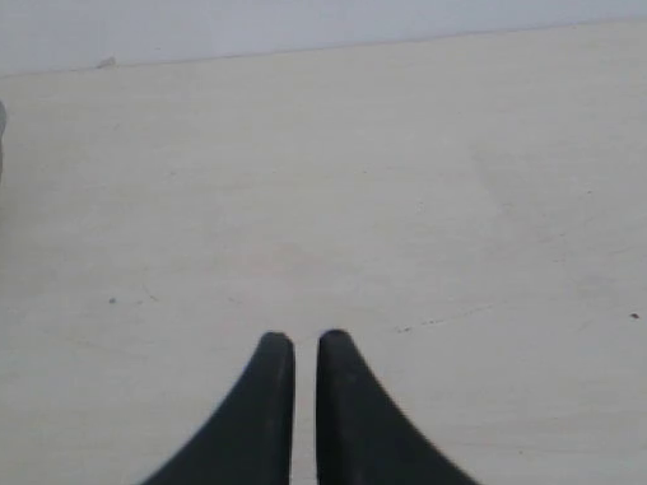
the spot at pixel (594, 255) or the spot at pixel (610, 65) nearer camera	spot at pixel (594, 255)
more distant of the spot at pixel (516, 385) / the spot at pixel (620, 23)	spot at pixel (620, 23)
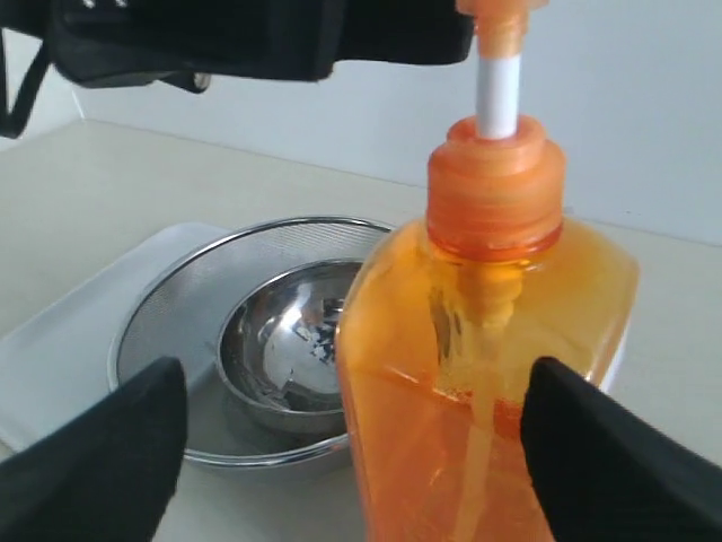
the spot at pixel (348, 479) or the spot at pixel (123, 442) nearer camera	spot at pixel (123, 442)
more distant of the spot at pixel (693, 497) / the spot at pixel (323, 459)	spot at pixel (323, 459)
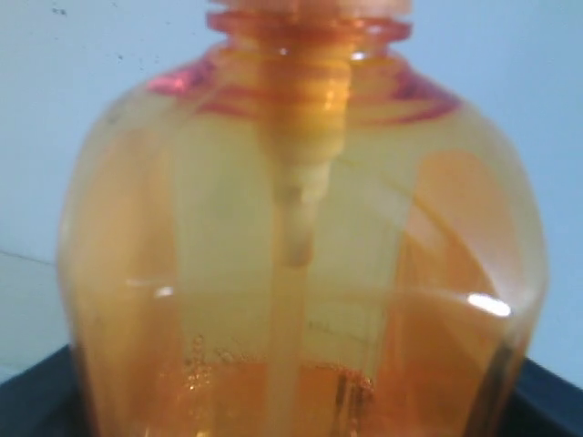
the spot at pixel (576, 363) or the spot at pixel (59, 188) nearer camera	spot at pixel (576, 363)
more distant of the spot at pixel (60, 18) / the spot at pixel (535, 73)	spot at pixel (60, 18)
